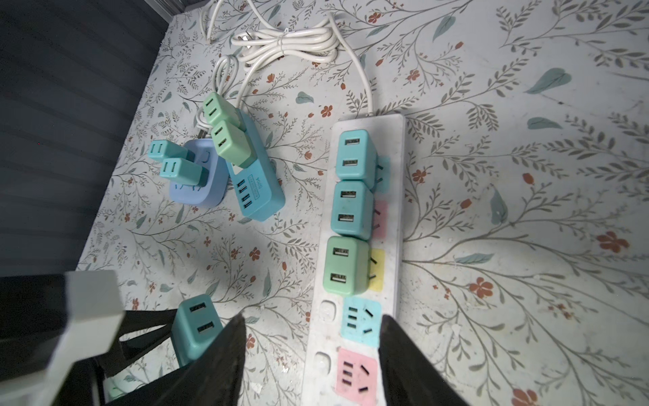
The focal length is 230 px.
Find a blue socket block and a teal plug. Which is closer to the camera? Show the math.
Blue socket block: at (197, 326), depth ≈ 18.0 cm
Teal plug: at (181, 171), depth ≈ 29.1 cm
Compare the depths: 18.0 < 29.1
Answer: blue socket block
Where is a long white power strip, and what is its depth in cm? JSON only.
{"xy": [343, 381], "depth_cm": 19.4}
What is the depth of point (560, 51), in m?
0.206
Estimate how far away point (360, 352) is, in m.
0.194
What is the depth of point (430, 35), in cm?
26.3
